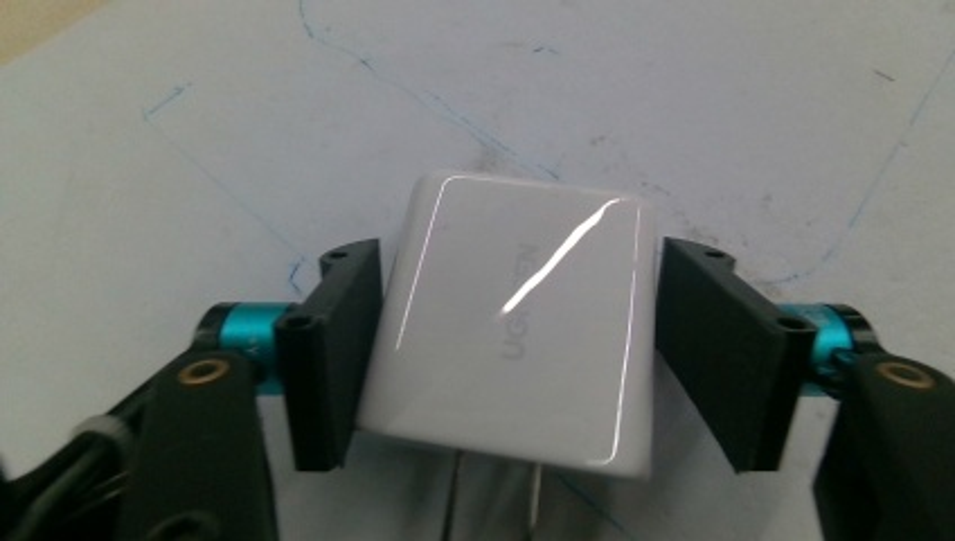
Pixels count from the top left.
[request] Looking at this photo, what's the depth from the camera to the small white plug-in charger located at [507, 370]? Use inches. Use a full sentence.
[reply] The small white plug-in charger located at [507, 370] has a depth from the camera of 3.0in.
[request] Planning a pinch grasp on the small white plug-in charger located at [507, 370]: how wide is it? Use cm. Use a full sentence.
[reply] The width across the small white plug-in charger located at [507, 370] works out to 4.4cm.
